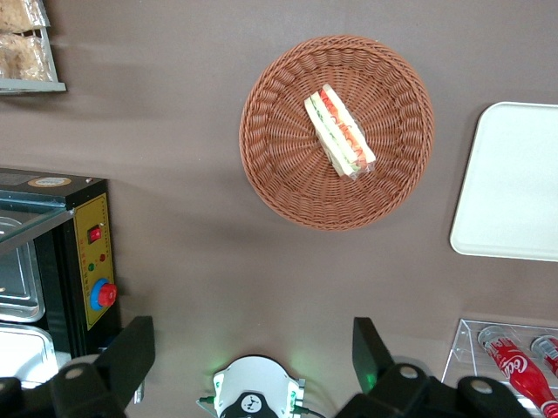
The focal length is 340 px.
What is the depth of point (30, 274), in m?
0.564
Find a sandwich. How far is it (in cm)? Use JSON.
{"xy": [340, 136], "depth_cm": 47.0}
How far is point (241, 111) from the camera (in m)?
0.560
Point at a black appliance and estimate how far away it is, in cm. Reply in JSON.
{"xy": [51, 253], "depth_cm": 51.7}
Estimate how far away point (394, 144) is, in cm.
54.9
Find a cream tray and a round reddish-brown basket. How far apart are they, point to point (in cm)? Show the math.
Cream tray: at (514, 183), depth ≈ 57.0 cm
Round reddish-brown basket: at (279, 165), depth ≈ 57.5 cm
Offset in the image plane ≈ 40.1 cm
Depth offset = 57.5 - 57.0 = 0.5 cm
Distance = √(offset in the image plane² + depth offset²) = √(40.1² + 0.5²) = 40.1 cm
